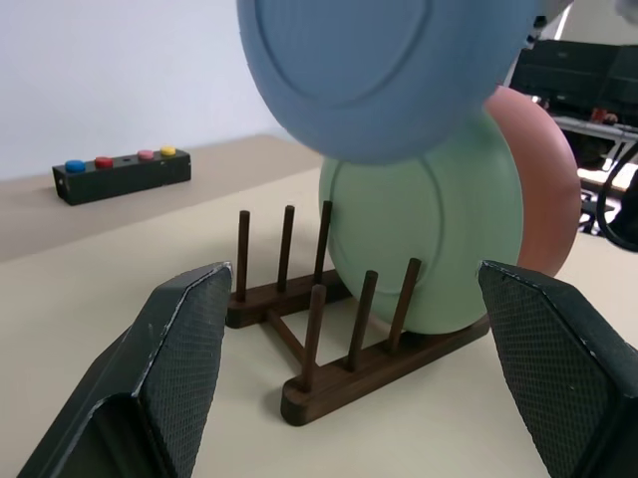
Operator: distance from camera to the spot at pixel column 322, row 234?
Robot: 355 millimeters
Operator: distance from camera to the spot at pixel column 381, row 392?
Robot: 282 millimeters
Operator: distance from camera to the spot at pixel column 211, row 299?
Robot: 90 millimeters
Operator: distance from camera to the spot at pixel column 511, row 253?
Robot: 250 millimeters
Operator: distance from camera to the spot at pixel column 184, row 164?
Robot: 596 millimeters
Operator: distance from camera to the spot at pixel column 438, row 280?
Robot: 276 millimeters
